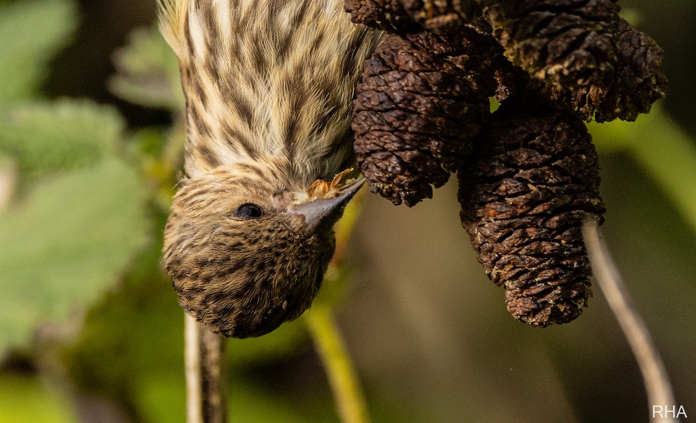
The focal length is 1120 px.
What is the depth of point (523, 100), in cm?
11.3
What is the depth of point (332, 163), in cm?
14.7
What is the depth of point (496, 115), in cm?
11.4
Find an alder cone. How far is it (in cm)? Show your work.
Pixel: (533, 208)
Endpoints: (521, 96), (542, 325)
Apparent size = √((542 − 521)² + (325 − 96)²) = 230 px
Actual size ≈ 2.3 cm
Distance = focal length × actual size / apparent size = 1120 × 2.3 / 230 = 11.2 cm
